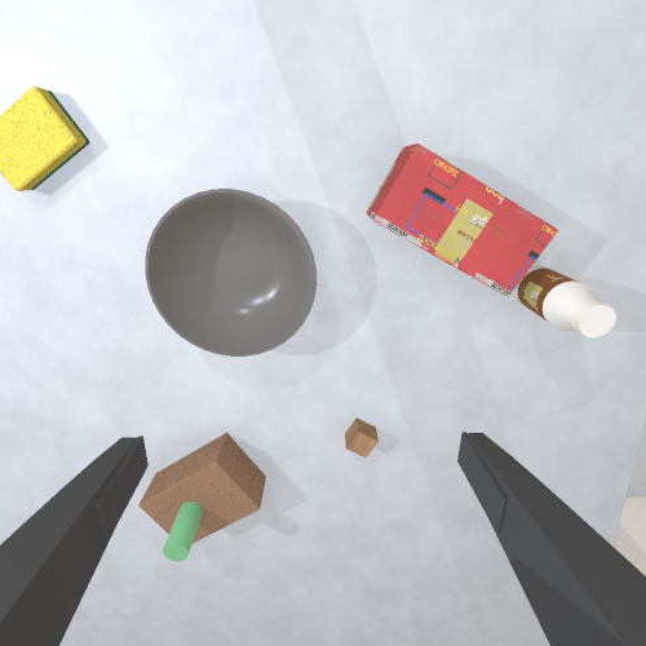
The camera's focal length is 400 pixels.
Relative to the camera, the cylinder at x=182, y=531 sits at a depth of 44.9 cm.
The depth at the bowl at x=230, y=273 is 43.8 cm.
Of the bottle at x=563, y=302 and the point at x=305, y=225, nearest the camera position is the bottle at x=563, y=302.
Between the box at x=459, y=218 and the cube at x=361, y=438, the one that comes first in depth is the box.
Measured from the camera, the closer of the sponge at x=31, y=140 and the point at x=509, y=451 is the sponge at x=31, y=140.
From the lens, the point at x=607, y=500 is about 56.0 cm away.
From where the picture was taken, the point at x=91, y=605 is about 64.7 cm away.
